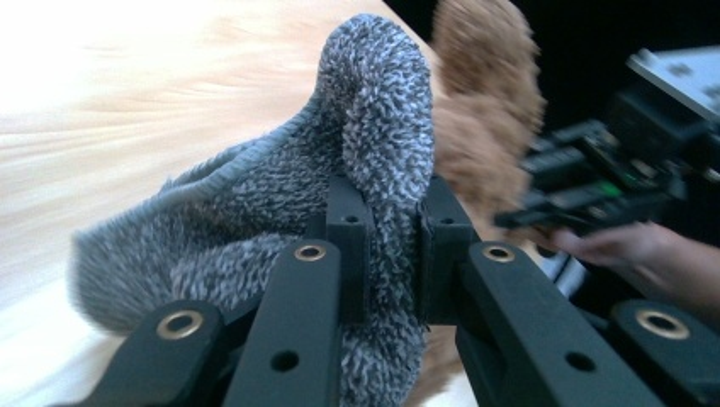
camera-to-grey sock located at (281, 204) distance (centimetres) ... 12
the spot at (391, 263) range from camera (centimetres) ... 9
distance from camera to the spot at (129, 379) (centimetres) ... 5
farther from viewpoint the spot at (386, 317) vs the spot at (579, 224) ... spot at (579, 224)
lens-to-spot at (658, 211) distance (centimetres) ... 22
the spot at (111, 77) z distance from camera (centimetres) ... 26
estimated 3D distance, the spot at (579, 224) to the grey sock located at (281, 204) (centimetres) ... 18
